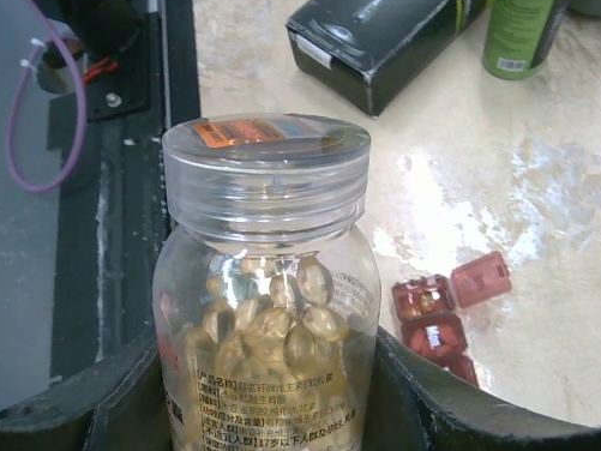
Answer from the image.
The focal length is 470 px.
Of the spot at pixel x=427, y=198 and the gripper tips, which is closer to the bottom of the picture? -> The gripper tips are nearer the bottom of the picture than the spot at pixel x=427, y=198.
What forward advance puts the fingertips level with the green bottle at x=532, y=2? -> About 25.5 cm along the axis.
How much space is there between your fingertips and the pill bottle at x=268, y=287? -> About 6.7 cm straight-line.
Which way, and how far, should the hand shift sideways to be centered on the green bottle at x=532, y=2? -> 17.4 cm to the right to line up with the green bottle at x=532, y=2.
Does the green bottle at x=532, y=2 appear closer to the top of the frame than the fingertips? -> Yes.
